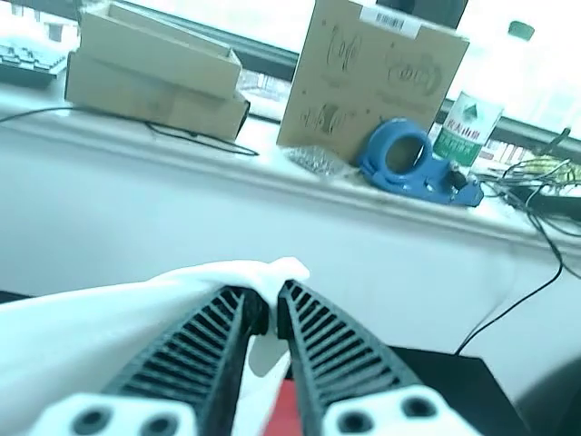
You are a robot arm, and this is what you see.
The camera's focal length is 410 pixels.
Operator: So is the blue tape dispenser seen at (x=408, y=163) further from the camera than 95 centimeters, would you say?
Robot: no
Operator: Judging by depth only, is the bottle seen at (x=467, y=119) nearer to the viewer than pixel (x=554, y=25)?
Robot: yes
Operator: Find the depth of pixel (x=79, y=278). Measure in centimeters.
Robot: I'd say 56.8 centimeters.
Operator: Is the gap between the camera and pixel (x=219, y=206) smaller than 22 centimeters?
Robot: no
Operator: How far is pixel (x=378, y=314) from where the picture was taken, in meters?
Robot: 0.633 meters.
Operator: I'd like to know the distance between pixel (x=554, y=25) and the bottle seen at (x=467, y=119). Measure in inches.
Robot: Close to 15.6 inches.
